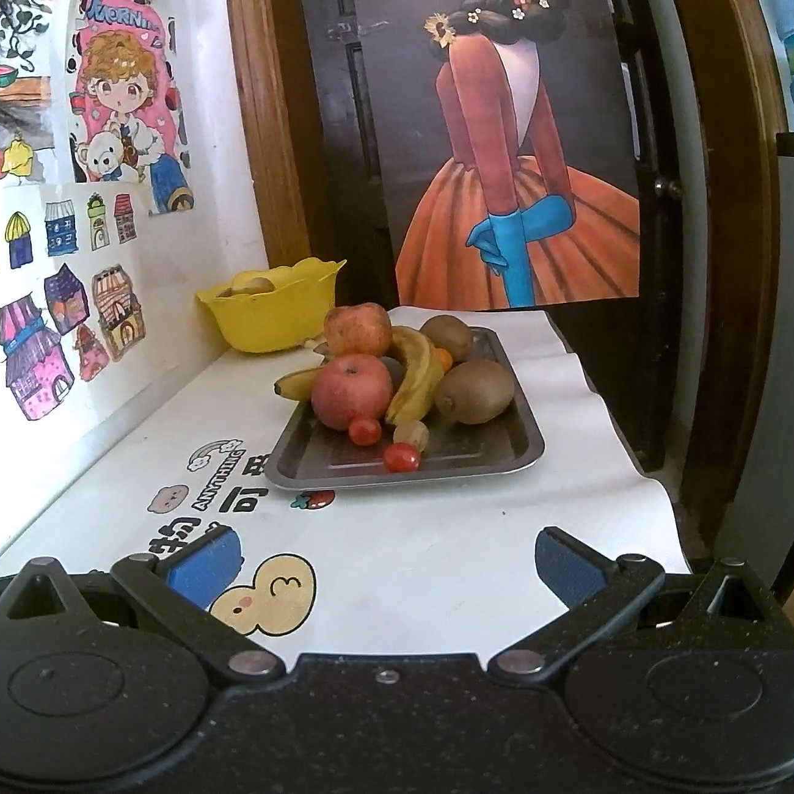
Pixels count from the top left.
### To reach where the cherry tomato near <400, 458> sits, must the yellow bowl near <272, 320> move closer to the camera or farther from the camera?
closer

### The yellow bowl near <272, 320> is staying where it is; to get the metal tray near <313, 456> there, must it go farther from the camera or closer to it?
farther

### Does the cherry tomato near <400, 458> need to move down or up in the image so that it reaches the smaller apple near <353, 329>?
up

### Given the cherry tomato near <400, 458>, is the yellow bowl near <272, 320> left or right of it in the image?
left

